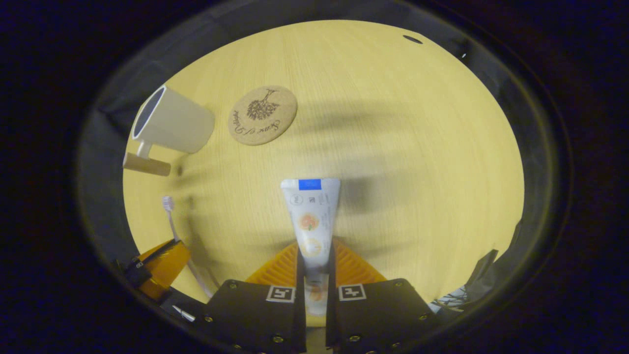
* **the soft toothpaste at column 310, row 216 depth (from camera):** 116 mm.
* **the spot at column 341, row 289 depth (from camera):** 66 mm.
* **the spot at column 247, row 189 depth (from camera):** 153 mm.
* **the spot at column 267, row 285 depth (from camera):** 68 mm.
* **the spot at column 317, row 286 depth (from camera):** 111 mm.
* **the spot at column 288, row 63 depth (from camera):** 170 mm.
